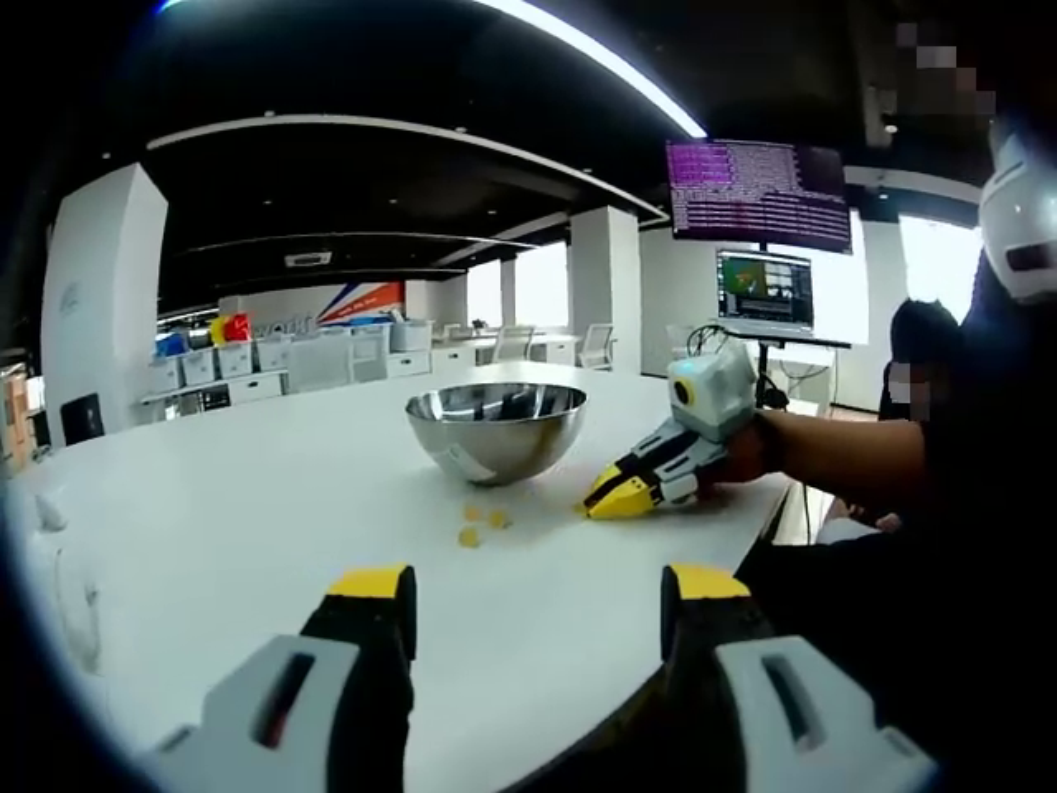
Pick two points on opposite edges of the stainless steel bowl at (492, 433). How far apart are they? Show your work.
Real size ≈ 15.6 cm
Edge pixels: (417, 434), (577, 434)
Size in pixels = 577 − 417 = 160 px
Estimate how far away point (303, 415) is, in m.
0.69
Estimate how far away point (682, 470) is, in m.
0.28
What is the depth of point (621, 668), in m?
0.14
